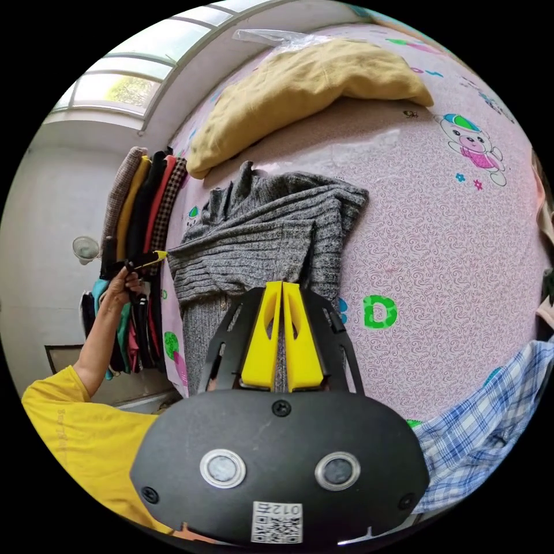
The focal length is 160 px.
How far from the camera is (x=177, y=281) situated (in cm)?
45.2

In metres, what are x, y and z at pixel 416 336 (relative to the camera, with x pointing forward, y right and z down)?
(0.153, 0.176, 0.068)

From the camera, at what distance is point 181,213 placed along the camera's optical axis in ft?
1.963

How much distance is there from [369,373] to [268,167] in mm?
434

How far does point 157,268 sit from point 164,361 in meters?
0.503

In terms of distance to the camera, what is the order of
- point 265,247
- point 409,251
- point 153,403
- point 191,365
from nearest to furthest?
point 409,251, point 265,247, point 191,365, point 153,403

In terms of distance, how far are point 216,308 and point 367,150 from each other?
44.9cm

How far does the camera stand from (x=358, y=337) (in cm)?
20.0

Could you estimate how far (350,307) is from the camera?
0.210 m

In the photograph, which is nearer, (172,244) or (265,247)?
(265,247)

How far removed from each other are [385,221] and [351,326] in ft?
0.498

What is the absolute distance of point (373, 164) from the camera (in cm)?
18.7

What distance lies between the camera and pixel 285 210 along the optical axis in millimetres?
258

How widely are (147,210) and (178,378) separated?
80.4 cm

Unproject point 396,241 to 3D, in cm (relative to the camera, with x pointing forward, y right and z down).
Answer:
(17.4, 15.5, -5.3)

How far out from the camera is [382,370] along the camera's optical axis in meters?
0.176

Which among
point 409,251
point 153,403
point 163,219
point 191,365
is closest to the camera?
point 409,251

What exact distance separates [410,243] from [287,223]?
179mm

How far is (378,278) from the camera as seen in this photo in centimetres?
18.9

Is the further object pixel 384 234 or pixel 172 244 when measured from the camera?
pixel 172 244

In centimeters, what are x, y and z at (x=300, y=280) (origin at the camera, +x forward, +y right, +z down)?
(23.2, 3.4, -0.2)

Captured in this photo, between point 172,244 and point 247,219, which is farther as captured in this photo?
point 172,244

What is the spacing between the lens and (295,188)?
0.247 metres
